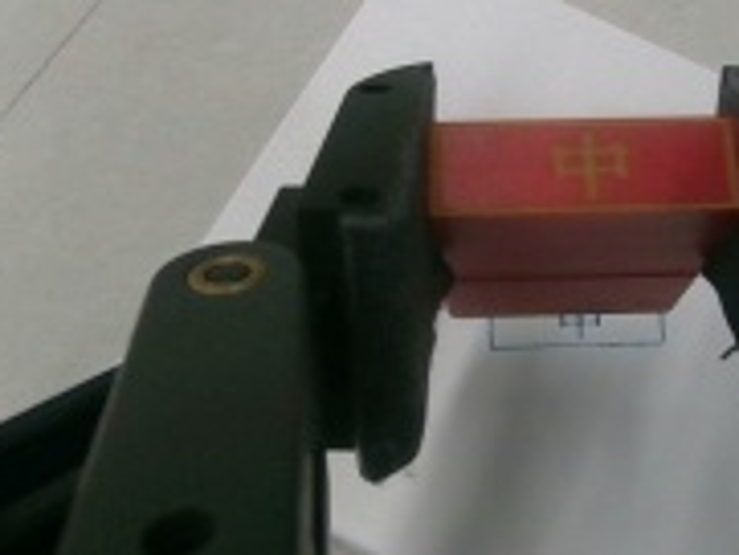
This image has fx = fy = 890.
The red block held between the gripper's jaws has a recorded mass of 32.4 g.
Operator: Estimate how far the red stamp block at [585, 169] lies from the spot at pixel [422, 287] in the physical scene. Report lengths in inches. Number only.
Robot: 0.9
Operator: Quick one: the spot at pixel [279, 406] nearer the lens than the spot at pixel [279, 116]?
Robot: yes
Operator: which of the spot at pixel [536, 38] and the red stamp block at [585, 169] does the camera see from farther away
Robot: spot at pixel [536, 38]
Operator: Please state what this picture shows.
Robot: The picture shows a dark gripper grasping a red block marked with a gold character above a white sheet of paper.
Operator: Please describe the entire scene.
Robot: A dark gripper holds a red box-shaped object bearing a gold character and a gold border. Beneath it lies a white sheet of paper with a rectangular outline and a partly hidden marking. The paper rests on a pale surface with a thin line visible at the upper left.
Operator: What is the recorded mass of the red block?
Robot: 32.4 g
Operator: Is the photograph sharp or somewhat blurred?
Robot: The photograph is somewhat blurred, with soft edges and little fine detail.
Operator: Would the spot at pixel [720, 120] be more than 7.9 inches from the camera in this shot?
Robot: no
